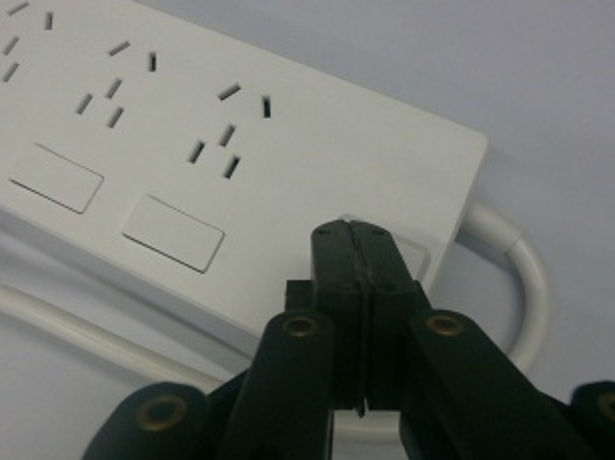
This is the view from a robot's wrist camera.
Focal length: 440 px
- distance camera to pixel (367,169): 132 millimetres
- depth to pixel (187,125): 140 millimetres
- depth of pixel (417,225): 126 millimetres
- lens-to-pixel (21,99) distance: 147 millimetres
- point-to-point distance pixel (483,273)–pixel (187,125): 109 millimetres
